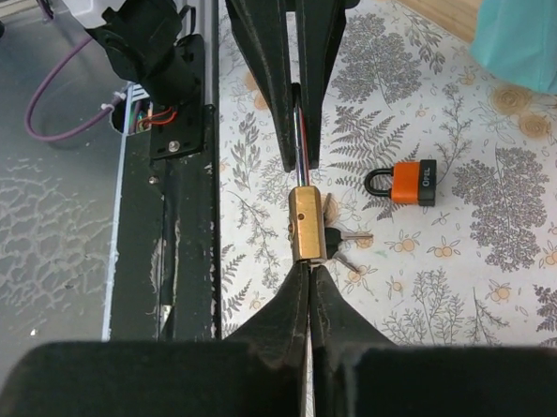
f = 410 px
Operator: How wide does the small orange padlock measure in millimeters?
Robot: about 43 mm
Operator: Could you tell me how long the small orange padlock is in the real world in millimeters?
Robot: about 73 mm
